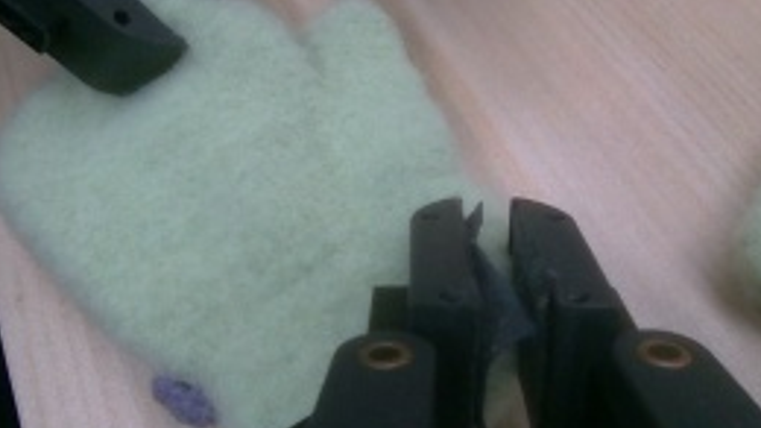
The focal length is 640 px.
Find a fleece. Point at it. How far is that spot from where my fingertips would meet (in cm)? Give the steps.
Where the fingertips would meet: at (476, 245), depth ≈ 11.2 cm
Fleece: at (209, 197), depth ≈ 11.3 cm
Forward = object depth − fingertip depth = 11.3 − 11.2 = 0.1 cm
Right of the fingertips ≈ -4.7 cm
Down from the fingertips ≈ -0.8 cm
Straight-line distance = √(forward² + right² + down²) = √(0.1² + (-4.7)² + (-0.8)²) = 4.8 cm
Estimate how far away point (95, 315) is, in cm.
9.7
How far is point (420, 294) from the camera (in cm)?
7.2
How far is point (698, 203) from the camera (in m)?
0.124
